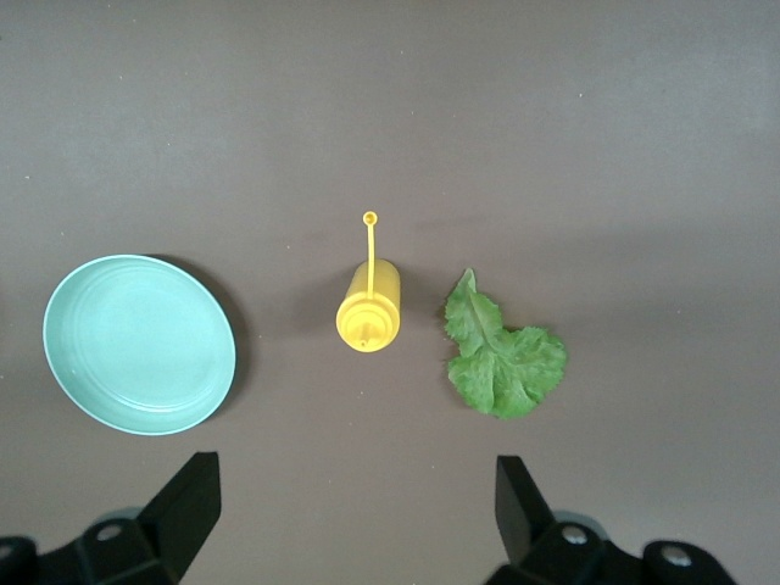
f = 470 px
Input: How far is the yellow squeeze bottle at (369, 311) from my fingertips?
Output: 7.2 inches.
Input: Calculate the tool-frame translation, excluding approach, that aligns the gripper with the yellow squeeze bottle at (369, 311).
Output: Left by 0.2 inches; up by 1.1 inches.
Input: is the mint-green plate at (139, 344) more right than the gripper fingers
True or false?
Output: False.
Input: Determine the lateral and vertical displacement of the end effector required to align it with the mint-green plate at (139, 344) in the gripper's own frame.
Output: Left by 10.1 inches; down by 1.3 inches.
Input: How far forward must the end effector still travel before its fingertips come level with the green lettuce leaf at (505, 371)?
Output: 12.9 inches.
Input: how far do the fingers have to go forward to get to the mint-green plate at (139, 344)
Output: 13.3 inches.
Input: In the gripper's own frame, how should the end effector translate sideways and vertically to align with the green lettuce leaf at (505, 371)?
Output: Right by 5.2 inches; down by 2.4 inches.
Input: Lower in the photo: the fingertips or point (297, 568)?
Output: Point (297, 568).
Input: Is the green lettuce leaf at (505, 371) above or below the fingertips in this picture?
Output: Above.
